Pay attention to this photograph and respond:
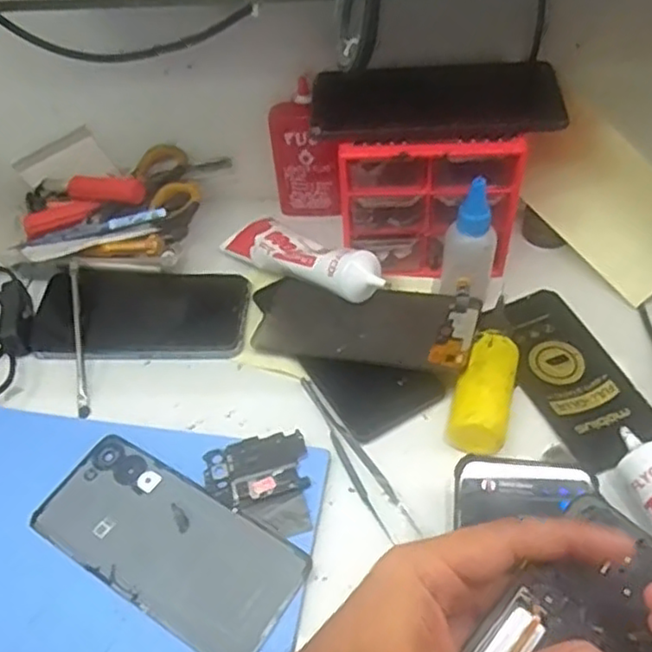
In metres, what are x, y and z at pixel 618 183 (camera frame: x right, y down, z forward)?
(0.210, -0.102, 0.493)

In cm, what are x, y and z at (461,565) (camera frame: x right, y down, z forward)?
(5.4, 9.6, 27.5)

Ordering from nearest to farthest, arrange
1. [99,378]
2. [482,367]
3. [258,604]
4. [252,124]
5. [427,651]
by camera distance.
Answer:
1. [427,651]
2. [258,604]
3. [482,367]
4. [99,378]
5. [252,124]

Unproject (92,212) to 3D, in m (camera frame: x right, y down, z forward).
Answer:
(-0.189, -0.092, 0.555)

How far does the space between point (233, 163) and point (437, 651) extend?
0.423 metres

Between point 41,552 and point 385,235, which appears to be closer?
point 41,552

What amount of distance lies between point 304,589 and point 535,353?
230mm

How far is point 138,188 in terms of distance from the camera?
1.752 feet

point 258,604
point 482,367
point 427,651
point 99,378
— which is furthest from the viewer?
point 99,378

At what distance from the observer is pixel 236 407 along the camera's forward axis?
1.531 feet

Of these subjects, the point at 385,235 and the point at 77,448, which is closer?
the point at 77,448

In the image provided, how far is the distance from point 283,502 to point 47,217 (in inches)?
12.53

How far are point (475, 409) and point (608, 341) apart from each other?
137mm

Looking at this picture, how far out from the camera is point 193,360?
0.496 meters

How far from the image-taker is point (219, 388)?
478 mm

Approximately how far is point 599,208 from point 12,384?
44.3cm

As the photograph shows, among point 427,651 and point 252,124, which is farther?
point 252,124

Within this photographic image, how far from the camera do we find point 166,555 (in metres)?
0.391

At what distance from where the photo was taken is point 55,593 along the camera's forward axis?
1.254 feet

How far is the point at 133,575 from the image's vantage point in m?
0.387

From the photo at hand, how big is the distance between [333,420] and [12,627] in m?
0.217

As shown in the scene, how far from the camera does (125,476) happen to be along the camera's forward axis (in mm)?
424

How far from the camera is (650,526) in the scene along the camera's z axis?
381mm
